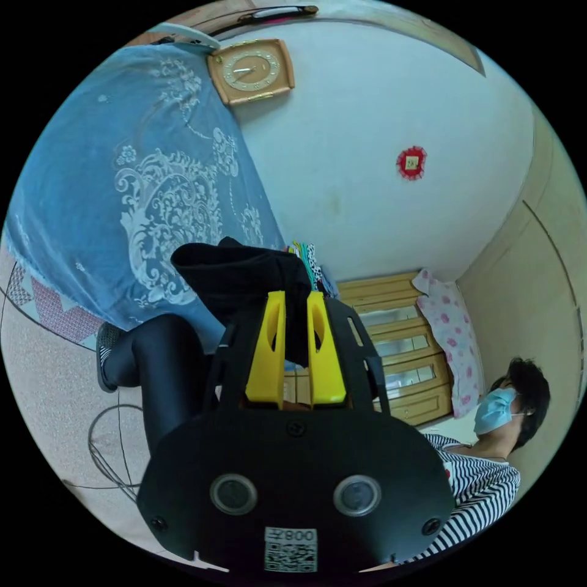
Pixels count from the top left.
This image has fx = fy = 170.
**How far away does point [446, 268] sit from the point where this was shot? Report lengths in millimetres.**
It's roughly 2410 mm from the lens.

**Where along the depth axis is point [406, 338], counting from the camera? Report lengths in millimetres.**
It's roughly 2240 mm from the lens.

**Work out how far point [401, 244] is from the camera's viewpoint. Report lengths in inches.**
Roughly 79.2 in.

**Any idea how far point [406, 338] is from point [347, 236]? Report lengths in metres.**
~1.736 m

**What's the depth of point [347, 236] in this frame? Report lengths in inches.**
About 76.4 in from the camera.

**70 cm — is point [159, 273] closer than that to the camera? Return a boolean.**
true

